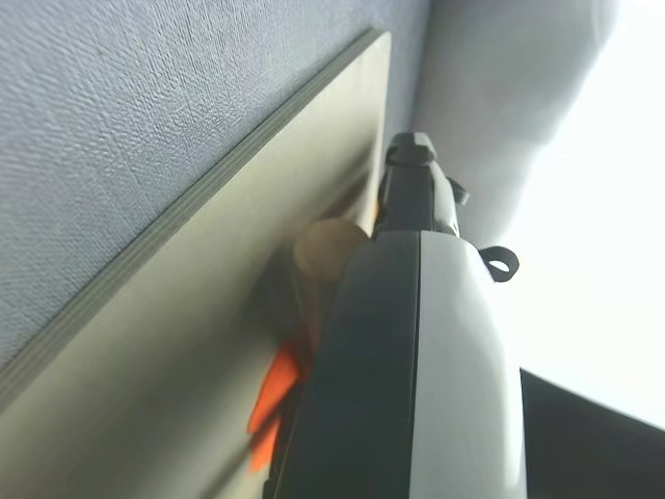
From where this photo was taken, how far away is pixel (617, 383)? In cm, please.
That's 43.9cm.
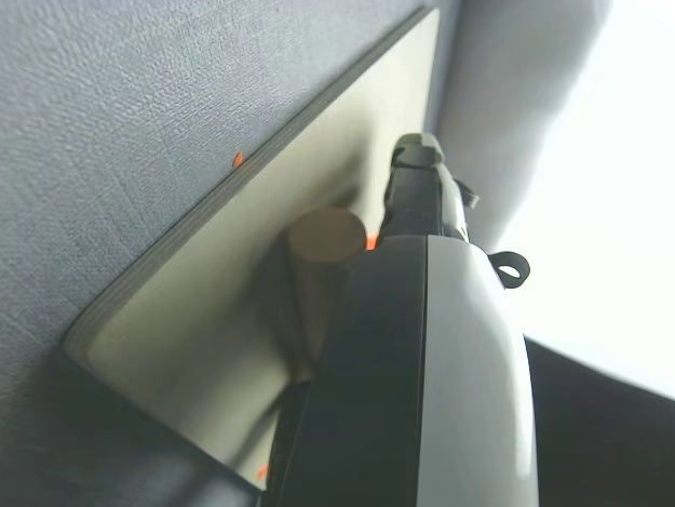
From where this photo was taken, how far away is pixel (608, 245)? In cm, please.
That's 35.1cm.
